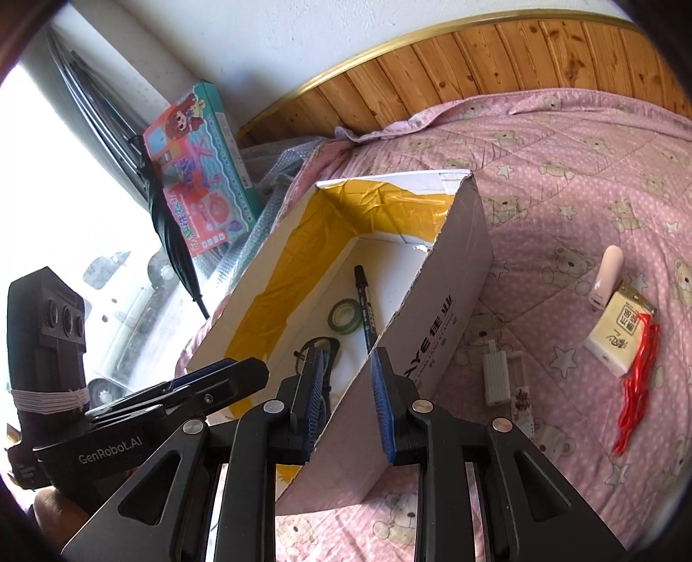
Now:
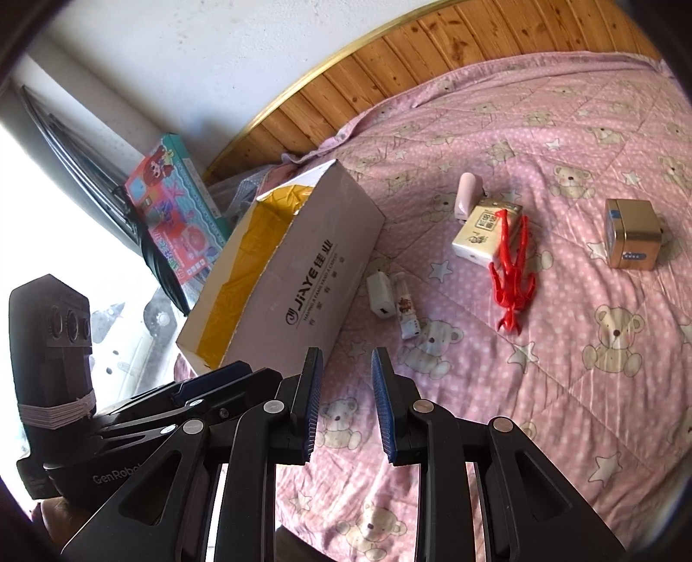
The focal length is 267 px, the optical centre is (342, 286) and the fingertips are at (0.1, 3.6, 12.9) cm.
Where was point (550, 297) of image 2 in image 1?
[653, 420]
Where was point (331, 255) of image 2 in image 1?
[448, 317]
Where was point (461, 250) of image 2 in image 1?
[596, 347]
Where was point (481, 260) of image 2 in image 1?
[612, 366]
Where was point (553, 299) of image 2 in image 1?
[654, 422]
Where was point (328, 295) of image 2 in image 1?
[431, 370]
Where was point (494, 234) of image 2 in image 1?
[633, 340]
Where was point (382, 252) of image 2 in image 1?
[490, 307]
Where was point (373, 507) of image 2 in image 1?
out of view
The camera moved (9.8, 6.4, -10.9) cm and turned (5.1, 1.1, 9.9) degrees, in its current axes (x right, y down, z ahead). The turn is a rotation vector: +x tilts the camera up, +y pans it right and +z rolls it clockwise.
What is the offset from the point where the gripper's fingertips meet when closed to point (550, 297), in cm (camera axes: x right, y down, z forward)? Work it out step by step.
Same point in image 1: (653, 420)
Lens distortion: too large to triangulate
Depth ≈ 18.0 cm
Right of the camera ≈ 18.2 cm
Down from the camera ≈ 0.9 cm
Offset = (right, down, depth) - fingertips = (18.2, 0.9, 18.0) - (0.1, 3.6, 12.9) = (18.1, -2.7, 5.1) cm
Is that point where the fingertips would close? no
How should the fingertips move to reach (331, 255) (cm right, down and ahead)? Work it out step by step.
Same point in image 1: (448, 317)
Lens distortion: small
With the camera's turn undone = (448, 317) rotated by (-5.1, -1.1, -9.9) degrees = (449, 322)
Disparity in x = 449 - 331 = 118 px
Pixels from centre = 449 - 342 = 107 px
Depth = (focal length * move right - pixels from centre * move ahead) / disparity = (267 * 9.8 - 107 * (-10.9)) / 118 = (2616.6 - (-1166.3)) / 118 = 3782.9 / 118 = 32.1 cm
Right of the camera = (x - centre x) * depth / focal length = (331 - 342) * 32.1 / 267 = -1.3 cm
Down from the camera = (y - centre y) * depth / focal length = (255 - 286) * 32.1 / 267 = -3.7 cm
Offset = (right, down, depth) - fingertips = (-1.3, -3.7, 32.1) - (0.1, 3.6, 12.9) = (-1.4, -7.3, 19.2) cm
Is that point where the fingertips would close? no
